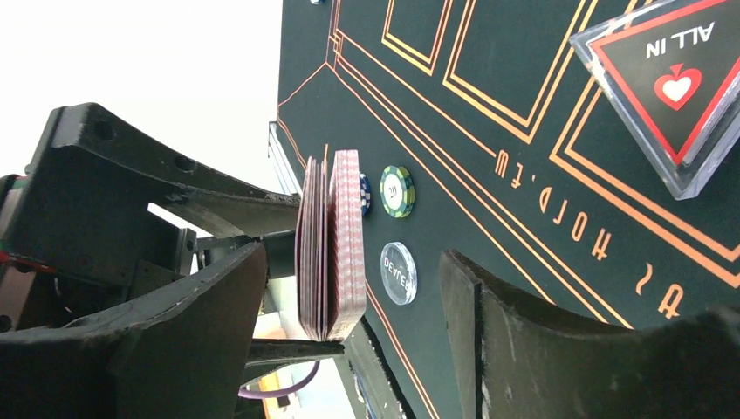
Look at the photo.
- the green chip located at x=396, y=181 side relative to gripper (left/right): right
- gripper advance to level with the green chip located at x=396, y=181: 114 millimeters
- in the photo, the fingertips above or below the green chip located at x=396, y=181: below
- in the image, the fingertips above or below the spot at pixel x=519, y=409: above
